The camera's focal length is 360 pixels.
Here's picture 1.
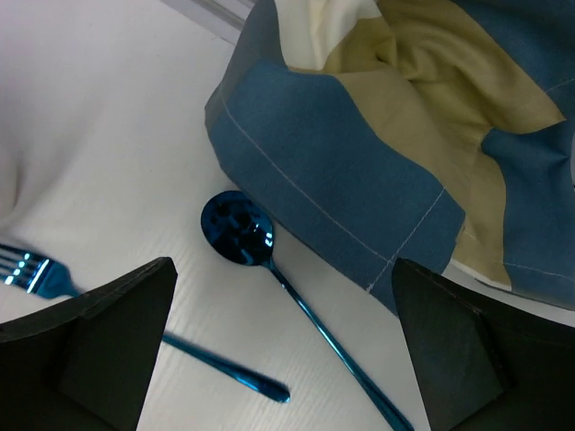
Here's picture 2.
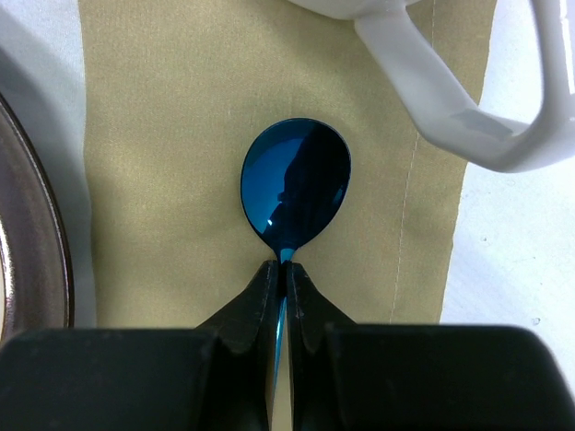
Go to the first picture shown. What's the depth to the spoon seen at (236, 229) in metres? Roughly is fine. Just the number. 0.24
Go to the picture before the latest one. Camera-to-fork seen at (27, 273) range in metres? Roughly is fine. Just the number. 0.22
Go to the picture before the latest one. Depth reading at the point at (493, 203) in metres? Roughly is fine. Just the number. 0.27
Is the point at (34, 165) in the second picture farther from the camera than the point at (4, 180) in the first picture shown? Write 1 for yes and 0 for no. 0
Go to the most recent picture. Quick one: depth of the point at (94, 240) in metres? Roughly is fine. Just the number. 0.14
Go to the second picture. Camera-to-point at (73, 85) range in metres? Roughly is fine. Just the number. 0.12
